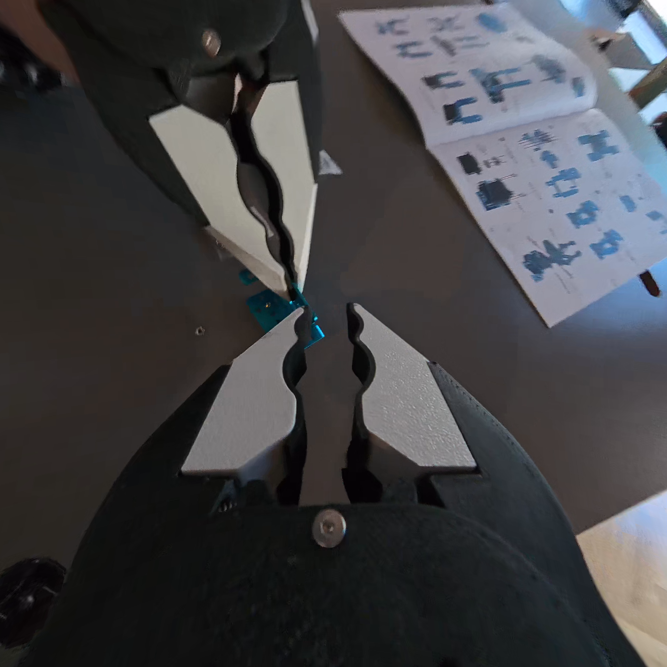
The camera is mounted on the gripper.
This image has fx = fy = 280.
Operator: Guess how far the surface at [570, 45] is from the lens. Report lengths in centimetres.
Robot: It's roughly 40.5 cm from the lens.
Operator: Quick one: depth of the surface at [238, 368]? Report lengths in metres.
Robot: The surface at [238, 368] sits about 0.093 m away.
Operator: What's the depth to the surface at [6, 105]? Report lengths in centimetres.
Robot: About 20.8 cm from the camera.
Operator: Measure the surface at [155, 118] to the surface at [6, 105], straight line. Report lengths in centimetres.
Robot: That's roughly 22.4 cm.
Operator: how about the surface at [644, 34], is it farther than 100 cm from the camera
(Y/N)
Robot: Y
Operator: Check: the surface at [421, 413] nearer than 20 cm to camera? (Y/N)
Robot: Y
